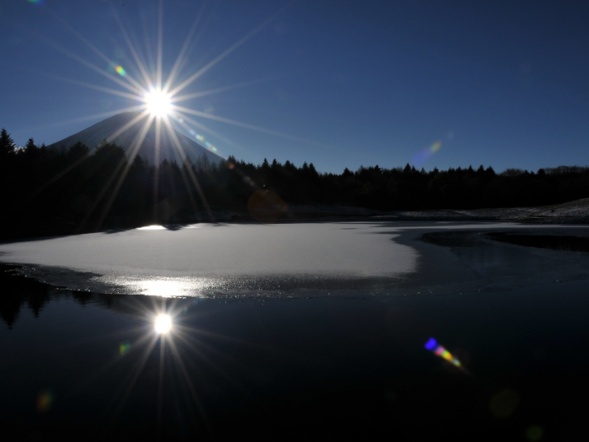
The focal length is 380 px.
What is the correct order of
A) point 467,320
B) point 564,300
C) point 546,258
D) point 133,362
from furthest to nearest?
1. point 546,258
2. point 564,300
3. point 467,320
4. point 133,362

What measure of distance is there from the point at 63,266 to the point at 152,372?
902cm

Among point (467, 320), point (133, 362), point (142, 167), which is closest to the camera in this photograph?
point (133, 362)

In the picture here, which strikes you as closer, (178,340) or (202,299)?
(178,340)

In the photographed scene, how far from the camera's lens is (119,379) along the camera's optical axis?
160 inches

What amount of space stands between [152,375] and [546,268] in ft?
33.9

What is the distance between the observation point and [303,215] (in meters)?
59.7

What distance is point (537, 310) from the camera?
6296 millimetres

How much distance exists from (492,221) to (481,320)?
41968 mm

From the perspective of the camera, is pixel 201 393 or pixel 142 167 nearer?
pixel 201 393

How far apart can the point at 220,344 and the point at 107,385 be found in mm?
1476

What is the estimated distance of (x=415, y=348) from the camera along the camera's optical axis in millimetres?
4791

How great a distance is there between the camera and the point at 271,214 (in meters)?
61.6

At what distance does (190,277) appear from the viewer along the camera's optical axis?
9500 millimetres

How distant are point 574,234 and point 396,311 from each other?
73.8 ft

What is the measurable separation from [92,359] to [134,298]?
3.06 meters

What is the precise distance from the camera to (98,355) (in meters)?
4.70

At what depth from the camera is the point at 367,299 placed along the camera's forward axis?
7.21 metres

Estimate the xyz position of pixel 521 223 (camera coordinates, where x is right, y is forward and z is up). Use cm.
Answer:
(2179, 3609, -24)

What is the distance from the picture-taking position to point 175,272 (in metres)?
10.2

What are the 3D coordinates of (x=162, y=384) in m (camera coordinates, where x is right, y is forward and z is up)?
(-1.38, 3.95, -1.71)

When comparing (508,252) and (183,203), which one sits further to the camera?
(183,203)

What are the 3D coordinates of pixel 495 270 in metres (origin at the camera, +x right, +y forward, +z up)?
(5.36, 10.02, -1.31)
